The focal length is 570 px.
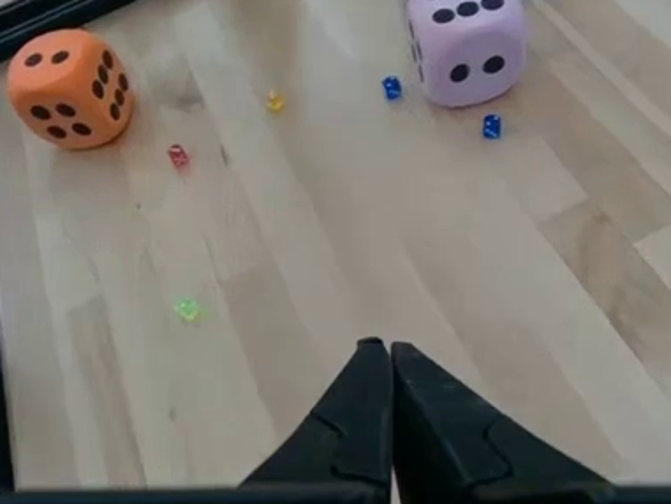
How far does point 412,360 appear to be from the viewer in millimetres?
94

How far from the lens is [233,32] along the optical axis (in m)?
0.605

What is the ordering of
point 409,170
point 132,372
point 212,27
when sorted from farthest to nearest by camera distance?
point 212,27
point 409,170
point 132,372

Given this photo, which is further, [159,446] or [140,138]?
[140,138]

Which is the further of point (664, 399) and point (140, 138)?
point (140, 138)

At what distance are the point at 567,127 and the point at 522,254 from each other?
0.403 ft

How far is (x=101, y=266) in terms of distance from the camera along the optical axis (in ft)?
1.596

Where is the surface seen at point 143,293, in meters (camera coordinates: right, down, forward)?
(-0.156, 0.034, 0.464)

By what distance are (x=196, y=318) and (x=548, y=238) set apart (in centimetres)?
27.2

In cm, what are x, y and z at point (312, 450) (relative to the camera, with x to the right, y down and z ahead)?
(-0.3, 2.2, 6.4)

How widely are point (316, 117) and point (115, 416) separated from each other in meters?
0.301

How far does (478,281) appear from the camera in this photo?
41.0 cm

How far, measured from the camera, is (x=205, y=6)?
2.097 feet

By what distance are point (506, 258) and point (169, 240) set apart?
0.274 meters

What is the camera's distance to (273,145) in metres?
0.514

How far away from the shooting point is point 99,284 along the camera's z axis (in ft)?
1.566

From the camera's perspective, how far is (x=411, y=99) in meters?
0.509

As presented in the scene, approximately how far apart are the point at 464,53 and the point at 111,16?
1.440 ft

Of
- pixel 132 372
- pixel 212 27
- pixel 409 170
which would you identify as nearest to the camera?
pixel 132 372

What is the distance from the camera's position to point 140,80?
0.598m

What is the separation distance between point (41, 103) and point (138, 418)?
0.294 m

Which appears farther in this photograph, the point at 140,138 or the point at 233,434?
the point at 140,138

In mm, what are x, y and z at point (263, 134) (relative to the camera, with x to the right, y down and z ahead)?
(-66, -106, 524)
